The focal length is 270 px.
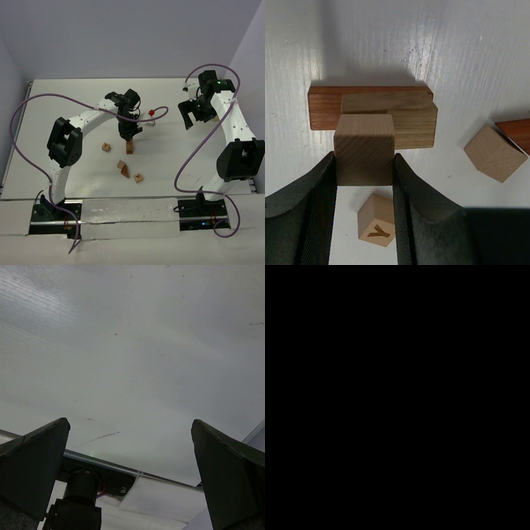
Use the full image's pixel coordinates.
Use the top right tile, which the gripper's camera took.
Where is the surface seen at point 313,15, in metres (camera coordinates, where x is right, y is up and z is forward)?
(-0.054, 0.076, 0.165)

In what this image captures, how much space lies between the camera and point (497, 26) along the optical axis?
0.190m

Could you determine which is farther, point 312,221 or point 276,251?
point 312,221

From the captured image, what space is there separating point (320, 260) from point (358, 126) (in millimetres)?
67

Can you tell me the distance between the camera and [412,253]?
68mm

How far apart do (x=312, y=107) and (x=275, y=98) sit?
1.25 inches

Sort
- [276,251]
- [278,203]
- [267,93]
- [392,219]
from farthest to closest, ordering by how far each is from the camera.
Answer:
1. [392,219]
2. [267,93]
3. [278,203]
4. [276,251]

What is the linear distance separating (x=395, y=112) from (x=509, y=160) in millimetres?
110

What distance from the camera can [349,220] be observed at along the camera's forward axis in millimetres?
263

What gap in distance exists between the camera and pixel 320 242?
0.314ft

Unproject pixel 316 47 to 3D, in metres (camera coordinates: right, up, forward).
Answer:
(-0.055, 0.058, 0.175)

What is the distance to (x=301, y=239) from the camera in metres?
0.072

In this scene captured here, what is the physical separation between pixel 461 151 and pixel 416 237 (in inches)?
7.35

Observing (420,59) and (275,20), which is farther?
(420,59)

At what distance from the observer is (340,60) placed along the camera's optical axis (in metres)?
0.183

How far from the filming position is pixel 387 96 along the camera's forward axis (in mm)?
178

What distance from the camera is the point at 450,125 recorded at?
22.5 centimetres
